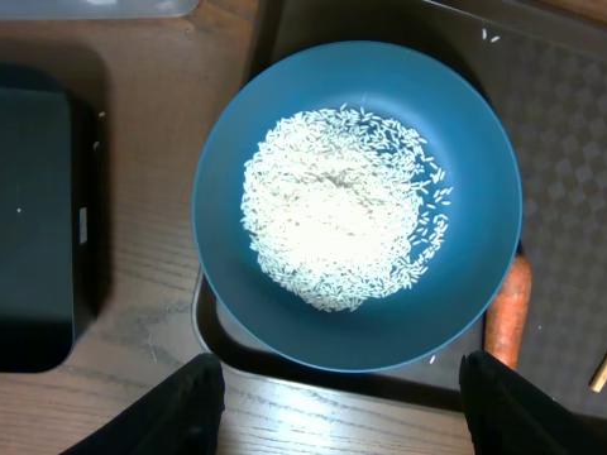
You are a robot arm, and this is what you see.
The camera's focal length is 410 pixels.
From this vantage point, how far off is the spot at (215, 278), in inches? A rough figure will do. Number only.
10
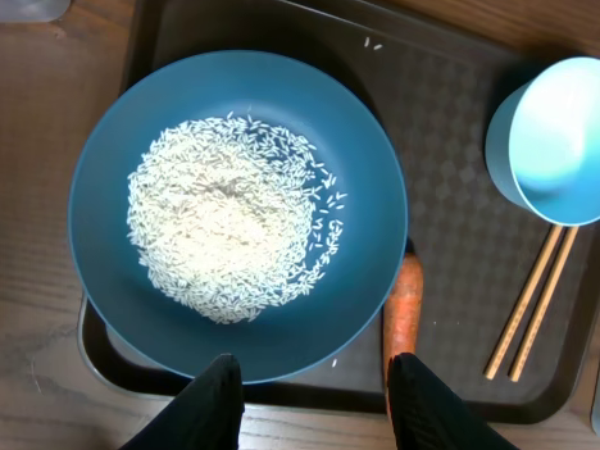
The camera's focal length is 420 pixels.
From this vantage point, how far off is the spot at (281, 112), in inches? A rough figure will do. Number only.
11
